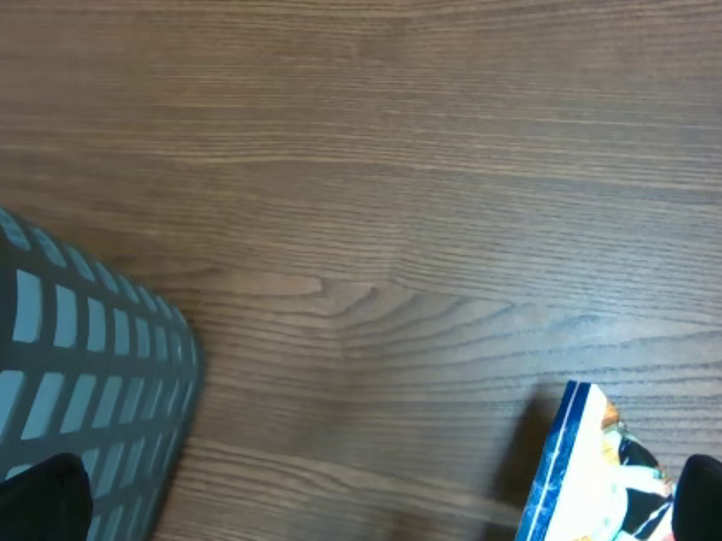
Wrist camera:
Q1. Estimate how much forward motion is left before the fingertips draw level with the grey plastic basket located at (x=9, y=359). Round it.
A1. 8 cm

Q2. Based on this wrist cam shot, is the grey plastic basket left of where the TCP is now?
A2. yes

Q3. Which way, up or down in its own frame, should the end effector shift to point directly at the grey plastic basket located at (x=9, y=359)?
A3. down

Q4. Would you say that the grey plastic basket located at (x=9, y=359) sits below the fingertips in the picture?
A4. no

